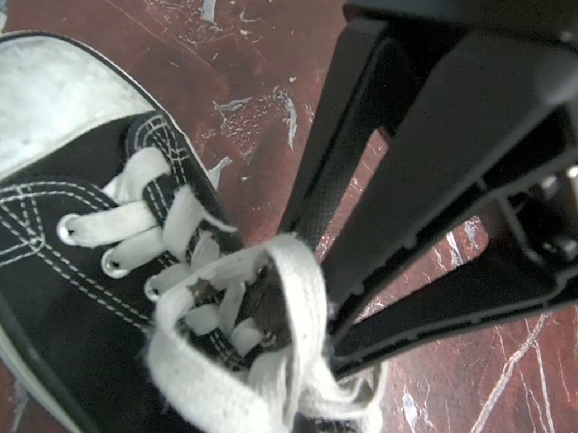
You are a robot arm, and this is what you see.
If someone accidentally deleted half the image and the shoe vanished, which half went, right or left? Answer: left
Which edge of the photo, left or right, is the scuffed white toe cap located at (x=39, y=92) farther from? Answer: right
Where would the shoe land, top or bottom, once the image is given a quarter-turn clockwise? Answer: top
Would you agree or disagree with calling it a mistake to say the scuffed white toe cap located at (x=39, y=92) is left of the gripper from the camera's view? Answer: disagree
